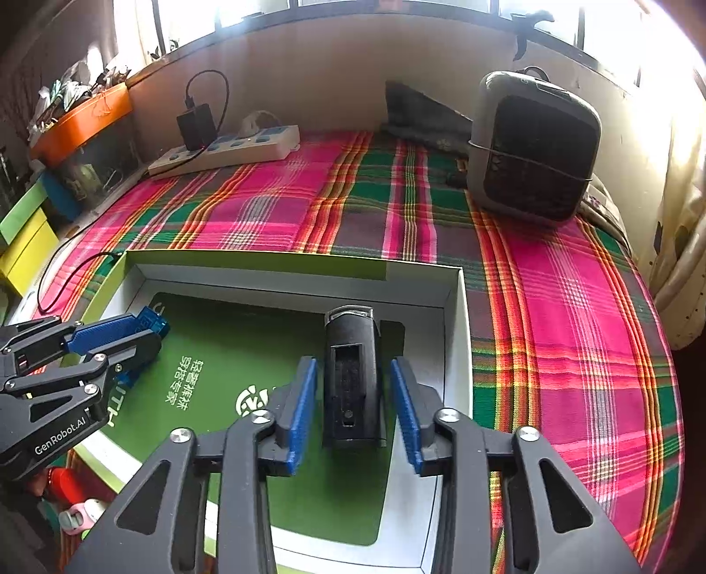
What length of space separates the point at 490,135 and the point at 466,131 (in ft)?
0.45

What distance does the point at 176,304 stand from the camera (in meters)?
0.17

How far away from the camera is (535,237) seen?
0.655 feet

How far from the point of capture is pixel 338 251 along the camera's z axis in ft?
0.64

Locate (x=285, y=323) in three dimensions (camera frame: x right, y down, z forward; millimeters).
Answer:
(-38, 16, 154)

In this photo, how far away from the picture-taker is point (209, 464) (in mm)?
62

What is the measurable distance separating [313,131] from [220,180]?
173mm

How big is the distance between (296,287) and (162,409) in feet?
0.37

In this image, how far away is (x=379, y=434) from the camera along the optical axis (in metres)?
0.10

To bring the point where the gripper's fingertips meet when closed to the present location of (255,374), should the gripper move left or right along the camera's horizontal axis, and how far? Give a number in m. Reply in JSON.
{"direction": "left", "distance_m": 0.053}

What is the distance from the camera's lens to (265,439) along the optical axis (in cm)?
7.1

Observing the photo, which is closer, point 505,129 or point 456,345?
point 456,345

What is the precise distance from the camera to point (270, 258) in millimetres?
145

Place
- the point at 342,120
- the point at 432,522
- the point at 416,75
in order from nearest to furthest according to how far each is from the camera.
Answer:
the point at 432,522 → the point at 416,75 → the point at 342,120

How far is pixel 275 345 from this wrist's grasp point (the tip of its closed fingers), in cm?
4.8

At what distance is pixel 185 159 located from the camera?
30.9 cm

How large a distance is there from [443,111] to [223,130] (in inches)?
14.09

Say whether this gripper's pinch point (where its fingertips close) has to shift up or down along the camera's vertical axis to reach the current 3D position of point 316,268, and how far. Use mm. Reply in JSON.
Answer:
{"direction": "up", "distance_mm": 52}

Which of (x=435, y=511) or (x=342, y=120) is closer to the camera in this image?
(x=435, y=511)

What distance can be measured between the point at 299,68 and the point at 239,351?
1.286 feet

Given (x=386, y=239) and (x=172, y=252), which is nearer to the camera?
(x=172, y=252)

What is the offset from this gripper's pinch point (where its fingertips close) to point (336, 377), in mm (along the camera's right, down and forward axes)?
(-7, -2, -17)

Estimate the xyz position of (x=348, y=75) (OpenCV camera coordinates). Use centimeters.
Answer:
(-0.4, -31.1, 28.9)

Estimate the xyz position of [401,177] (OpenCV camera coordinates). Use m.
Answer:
(0.052, -0.123, 0.260)

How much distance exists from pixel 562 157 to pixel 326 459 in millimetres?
263

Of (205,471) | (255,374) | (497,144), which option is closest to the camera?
(205,471)

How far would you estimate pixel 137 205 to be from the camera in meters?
0.29
